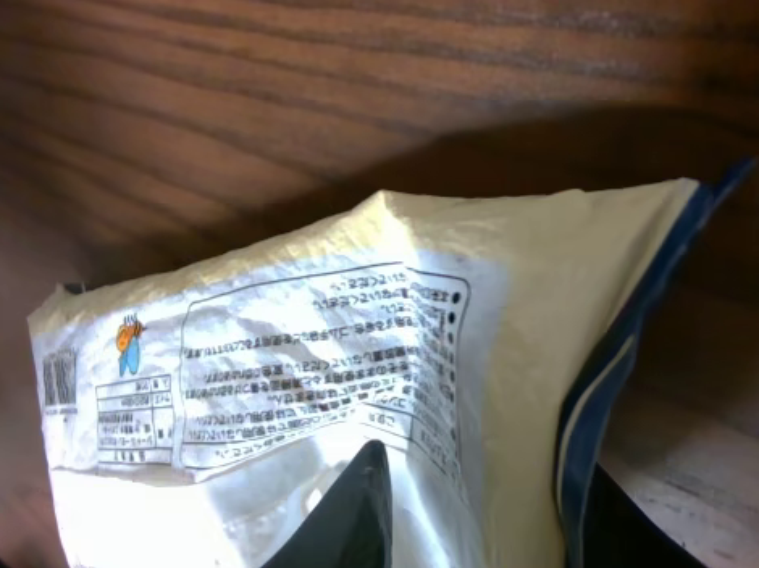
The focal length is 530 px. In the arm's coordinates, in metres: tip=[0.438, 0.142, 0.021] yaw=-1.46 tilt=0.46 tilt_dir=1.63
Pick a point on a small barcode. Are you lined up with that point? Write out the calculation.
Small barcode: pixel (58, 362)
Spot straight below the gripper: (449, 477)
Error right in the image ≈ -0.142 m
Error up in the image ≈ -0.018 m, after correcting for the viewing angle (in raw pixels, the point is above the landing spot)
Image right, in the arm's axes = (cos(yaw), sin(yaw)) = (cos(-1.46), sin(-1.46)) = (0.111, -0.994)
Image up, in the arm's axes = (-sin(yaw), cos(yaw)) = (0.994, 0.111)
Move = error right * image right + error up * image up = -0.142 * (0.111, -0.994) + (-0.018) * (0.994, 0.111) = (-0.034, 0.139) m
Target = tip + move = (0.438, 0.142) + (-0.034, 0.139) = (0.404, 0.281) m
Length of the move = sqrt((-0.034)^2 + 0.139^2) = 0.143 m
Lined up (within 0.02 m)? 0.143 >= 0.02, so no
